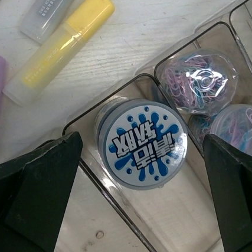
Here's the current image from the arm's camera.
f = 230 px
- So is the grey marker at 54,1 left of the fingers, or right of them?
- Left, I think.
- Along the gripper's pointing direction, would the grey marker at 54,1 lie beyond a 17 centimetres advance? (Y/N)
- N
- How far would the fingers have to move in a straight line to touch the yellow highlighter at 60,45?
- Around 10.8 centimetres to the yellow highlighter at 60,45.
